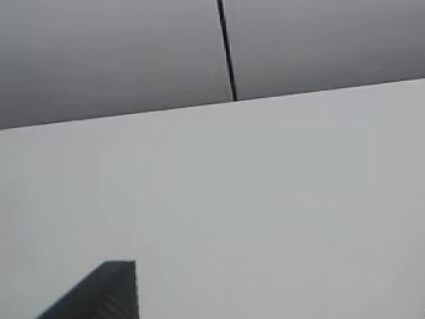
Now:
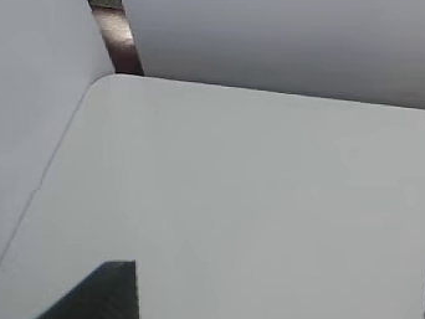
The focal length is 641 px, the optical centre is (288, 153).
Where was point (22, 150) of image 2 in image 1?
out of view
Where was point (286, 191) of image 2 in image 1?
out of view
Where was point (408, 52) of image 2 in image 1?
[140, 39]
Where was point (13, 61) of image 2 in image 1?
out of view
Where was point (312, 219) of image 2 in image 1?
[17, 275]
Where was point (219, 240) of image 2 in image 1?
out of view
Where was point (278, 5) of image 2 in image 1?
out of view
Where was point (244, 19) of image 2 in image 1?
out of view
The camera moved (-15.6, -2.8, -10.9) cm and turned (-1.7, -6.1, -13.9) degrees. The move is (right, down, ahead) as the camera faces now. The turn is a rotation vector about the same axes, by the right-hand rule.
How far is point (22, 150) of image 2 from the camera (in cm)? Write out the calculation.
Match in image 1: out of view, so can't triangulate
Depth by eye ≈ 52.5 cm
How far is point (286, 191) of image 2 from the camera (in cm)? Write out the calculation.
Match in image 1: out of view, so can't triangulate
Depth by eye ≈ 54.2 cm
